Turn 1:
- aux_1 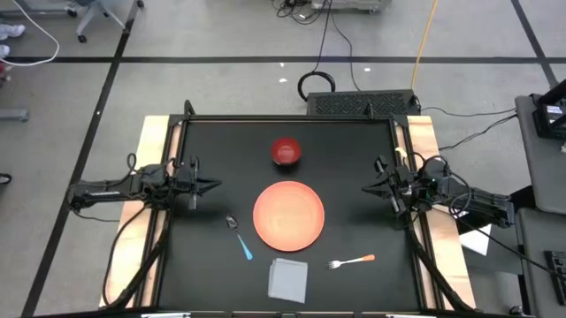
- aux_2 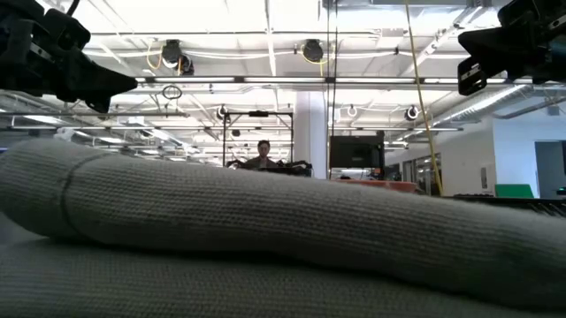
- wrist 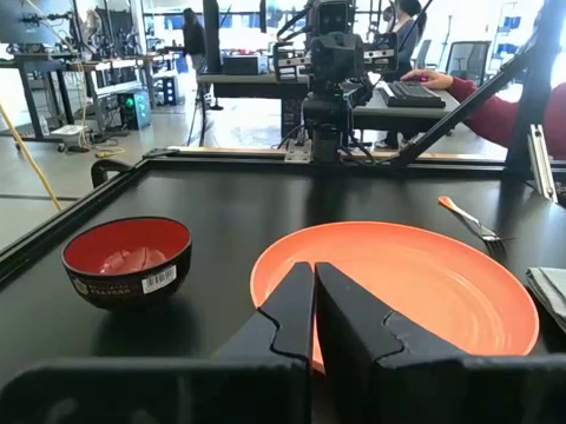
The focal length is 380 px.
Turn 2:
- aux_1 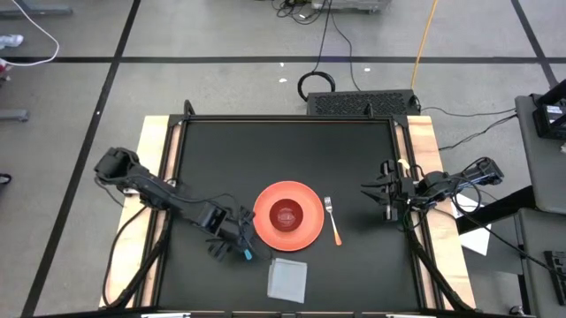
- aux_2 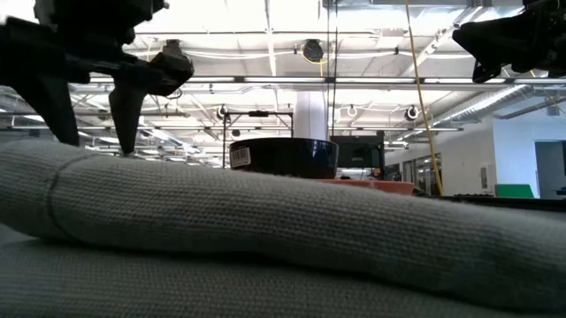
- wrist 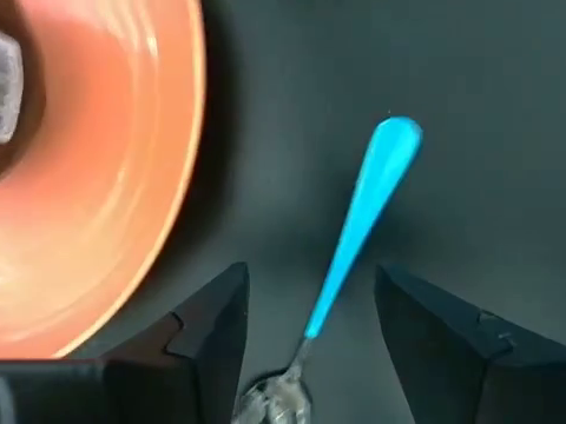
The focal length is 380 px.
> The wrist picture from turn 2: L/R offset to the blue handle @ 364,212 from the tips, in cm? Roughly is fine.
Right: 3 cm.
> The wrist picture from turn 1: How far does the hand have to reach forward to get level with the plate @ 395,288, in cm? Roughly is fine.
~24 cm.
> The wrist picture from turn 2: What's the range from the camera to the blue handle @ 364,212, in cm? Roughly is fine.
~17 cm.
